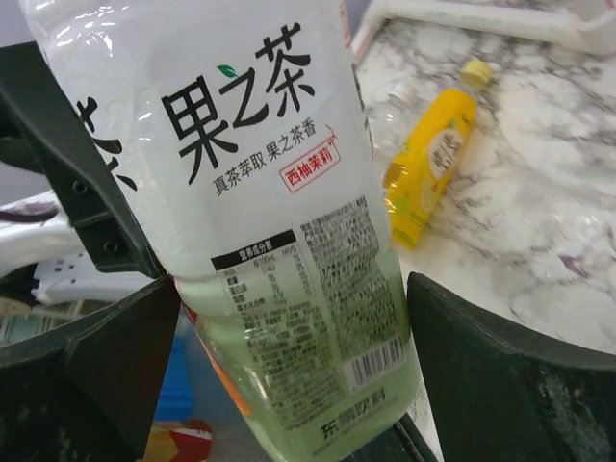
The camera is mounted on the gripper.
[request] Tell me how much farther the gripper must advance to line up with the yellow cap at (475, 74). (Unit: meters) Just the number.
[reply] 0.305
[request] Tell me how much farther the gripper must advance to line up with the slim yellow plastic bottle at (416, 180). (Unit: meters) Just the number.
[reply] 0.201
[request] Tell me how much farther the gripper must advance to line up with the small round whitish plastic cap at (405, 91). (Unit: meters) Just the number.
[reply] 0.401
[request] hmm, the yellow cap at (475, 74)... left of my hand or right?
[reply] right
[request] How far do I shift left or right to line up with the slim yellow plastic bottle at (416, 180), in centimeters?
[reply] right by 11.2
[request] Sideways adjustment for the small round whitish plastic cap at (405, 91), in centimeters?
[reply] right by 13.8
